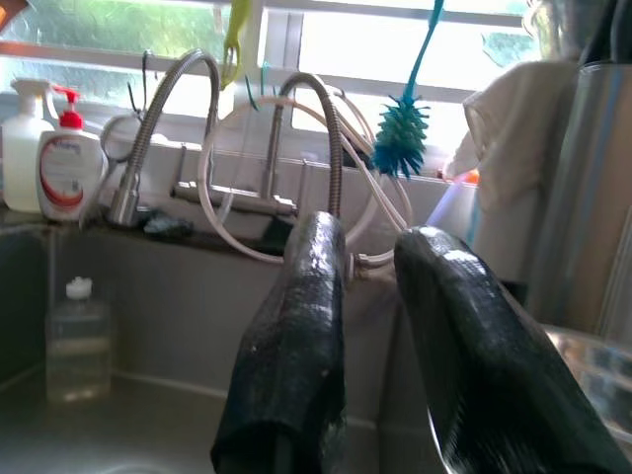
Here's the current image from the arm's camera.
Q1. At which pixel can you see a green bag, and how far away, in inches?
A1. I don't see any green bag in this image.

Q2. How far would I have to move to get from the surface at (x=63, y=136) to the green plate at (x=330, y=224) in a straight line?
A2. I don't see any green plate in this image.

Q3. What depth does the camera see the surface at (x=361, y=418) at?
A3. About 21.5 inches from the camera.

